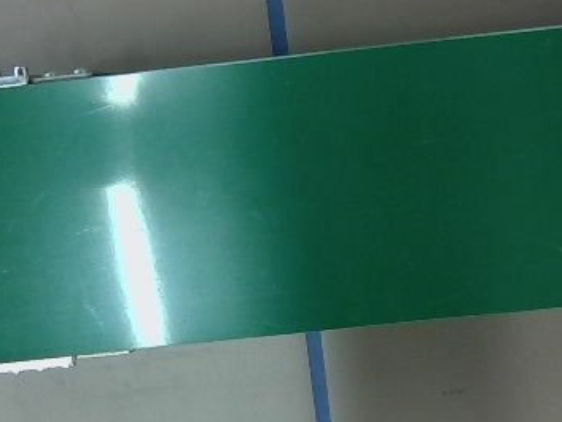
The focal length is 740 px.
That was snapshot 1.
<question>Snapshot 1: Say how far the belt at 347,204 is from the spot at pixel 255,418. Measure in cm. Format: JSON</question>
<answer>{"value_cm": 17.8}</answer>
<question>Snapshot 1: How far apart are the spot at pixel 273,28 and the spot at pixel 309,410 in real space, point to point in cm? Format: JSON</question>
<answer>{"value_cm": 25.0}</answer>
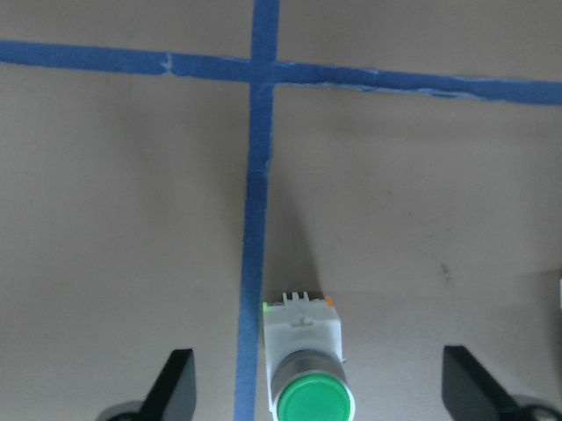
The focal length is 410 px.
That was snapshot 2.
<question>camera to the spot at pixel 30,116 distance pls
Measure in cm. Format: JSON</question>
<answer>{"value_cm": 17.6}</answer>
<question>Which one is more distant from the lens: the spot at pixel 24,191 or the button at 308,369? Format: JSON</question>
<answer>{"value": "spot at pixel 24,191"}</answer>
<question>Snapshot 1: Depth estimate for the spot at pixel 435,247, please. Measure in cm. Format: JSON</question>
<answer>{"value_cm": 40.3}</answer>
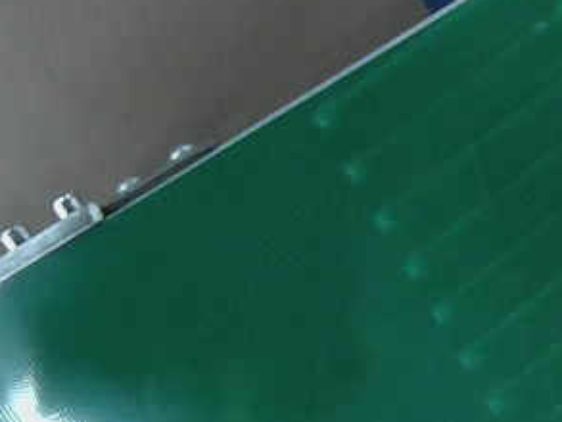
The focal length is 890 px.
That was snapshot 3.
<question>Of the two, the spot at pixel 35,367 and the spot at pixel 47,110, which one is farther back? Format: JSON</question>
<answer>{"value": "spot at pixel 47,110"}</answer>
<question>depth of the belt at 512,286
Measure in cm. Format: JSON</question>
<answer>{"value_cm": 24.3}</answer>
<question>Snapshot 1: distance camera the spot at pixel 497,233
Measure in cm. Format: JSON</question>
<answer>{"value_cm": 40.1}</answer>
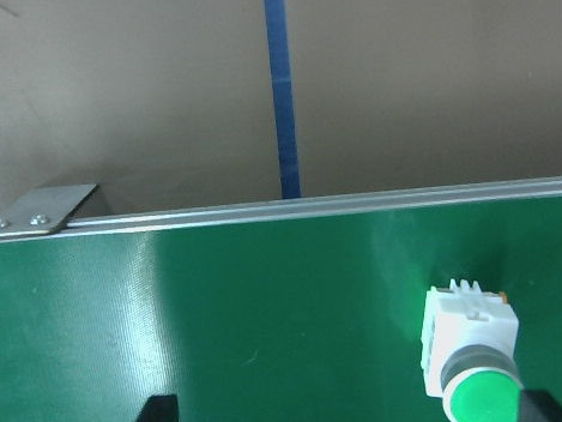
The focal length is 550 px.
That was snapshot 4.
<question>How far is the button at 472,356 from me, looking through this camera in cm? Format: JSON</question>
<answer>{"value_cm": 21.0}</answer>
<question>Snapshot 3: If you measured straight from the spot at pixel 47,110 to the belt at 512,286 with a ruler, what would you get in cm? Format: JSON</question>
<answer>{"value_cm": 15.6}</answer>
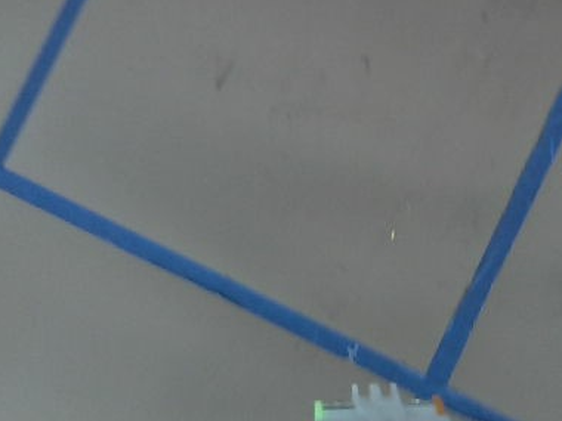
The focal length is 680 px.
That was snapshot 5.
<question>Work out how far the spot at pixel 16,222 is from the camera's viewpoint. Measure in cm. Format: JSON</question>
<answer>{"value_cm": 37.8}</answer>
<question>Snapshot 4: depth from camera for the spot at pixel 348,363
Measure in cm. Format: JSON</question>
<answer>{"value_cm": 25.4}</answer>
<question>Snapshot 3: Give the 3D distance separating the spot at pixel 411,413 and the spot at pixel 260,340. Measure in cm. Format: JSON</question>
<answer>{"value_cm": 4.7}</answer>
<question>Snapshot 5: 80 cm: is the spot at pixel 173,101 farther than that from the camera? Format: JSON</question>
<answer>{"value": false}</answer>
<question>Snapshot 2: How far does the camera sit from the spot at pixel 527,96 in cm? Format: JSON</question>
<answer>{"value_cm": 18.6}</answer>
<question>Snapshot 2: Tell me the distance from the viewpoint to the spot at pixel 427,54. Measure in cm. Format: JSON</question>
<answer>{"value_cm": 18.1}</answer>
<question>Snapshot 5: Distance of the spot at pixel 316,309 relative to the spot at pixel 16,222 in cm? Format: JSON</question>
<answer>{"value_cm": 16.7}</answer>
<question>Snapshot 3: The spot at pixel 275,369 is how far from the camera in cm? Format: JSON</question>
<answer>{"value_cm": 23.2}</answer>
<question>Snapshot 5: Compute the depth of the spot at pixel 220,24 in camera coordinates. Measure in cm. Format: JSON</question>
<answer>{"value_cm": 37.7}</answer>
